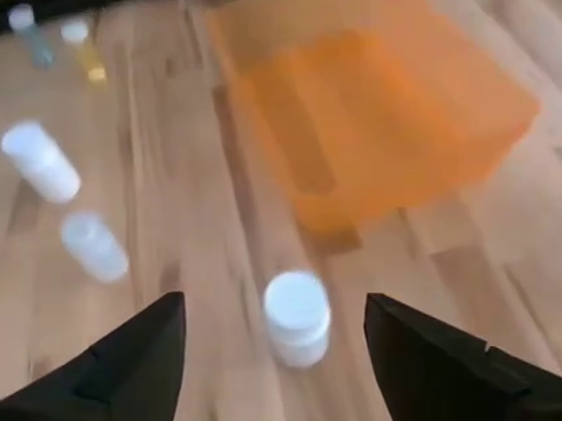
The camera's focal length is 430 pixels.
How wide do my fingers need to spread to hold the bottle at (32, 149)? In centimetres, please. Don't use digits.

Four centimetres

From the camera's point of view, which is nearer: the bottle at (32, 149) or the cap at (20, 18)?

The bottle

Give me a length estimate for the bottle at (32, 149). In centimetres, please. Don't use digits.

Eight centimetres

